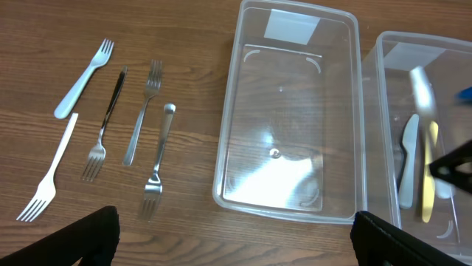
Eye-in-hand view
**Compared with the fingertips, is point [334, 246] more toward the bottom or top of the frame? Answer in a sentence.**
Point [334, 246] is closer to the bottom edge than the fingertips.

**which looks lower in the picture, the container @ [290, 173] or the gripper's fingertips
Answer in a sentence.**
The gripper's fingertips are lower in the picture.

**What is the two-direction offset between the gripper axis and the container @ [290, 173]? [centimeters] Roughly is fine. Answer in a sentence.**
The in-plane displacement from the gripper axis to the container @ [290, 173] amounts to 9 centimeters right and 15 centimeters down.

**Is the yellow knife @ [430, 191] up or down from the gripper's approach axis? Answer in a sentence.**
For pointing at the yellow knife @ [430, 191], the required vertical shift in the end effector's frame is down.

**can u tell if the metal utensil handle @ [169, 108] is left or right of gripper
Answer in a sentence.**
Relative to the gripper, the metal utensil handle @ [169, 108] is on the left.

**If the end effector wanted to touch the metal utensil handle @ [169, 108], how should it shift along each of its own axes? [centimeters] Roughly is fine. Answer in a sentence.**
The TCP reaches the metal utensil handle @ [169, 108] after a tool-frame translation of 11 centimeters left, 7 centimeters down and 31 centimeters forward.

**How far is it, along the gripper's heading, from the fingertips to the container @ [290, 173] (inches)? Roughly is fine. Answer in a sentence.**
Measured along the approach axis, the fingertips are short of the container @ [290, 173] by 10 inches.

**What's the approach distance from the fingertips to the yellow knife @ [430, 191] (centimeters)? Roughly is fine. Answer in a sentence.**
The yellow knife @ [430, 191] lies ahead of the gripper tips, along the gripper axis, by 24 centimeters.

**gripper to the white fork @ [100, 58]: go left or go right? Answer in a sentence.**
To center on the white fork @ [100, 58], the arm must translate left.

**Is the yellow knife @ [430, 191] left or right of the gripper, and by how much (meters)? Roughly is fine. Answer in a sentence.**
Centering the tool tip on the yellow knife @ [430, 191] calls for a sideways translation of 0.32 meters right.

